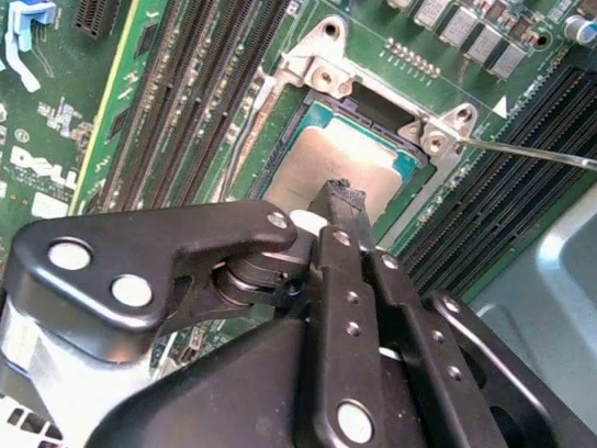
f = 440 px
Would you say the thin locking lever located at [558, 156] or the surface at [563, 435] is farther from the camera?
thin locking lever located at [558, 156]
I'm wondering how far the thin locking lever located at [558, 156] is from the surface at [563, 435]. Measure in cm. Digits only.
7.1
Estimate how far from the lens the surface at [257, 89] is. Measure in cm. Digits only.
15.2
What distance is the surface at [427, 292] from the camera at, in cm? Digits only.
19.8
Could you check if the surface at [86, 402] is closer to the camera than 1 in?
no
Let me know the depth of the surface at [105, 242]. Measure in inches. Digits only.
3.0
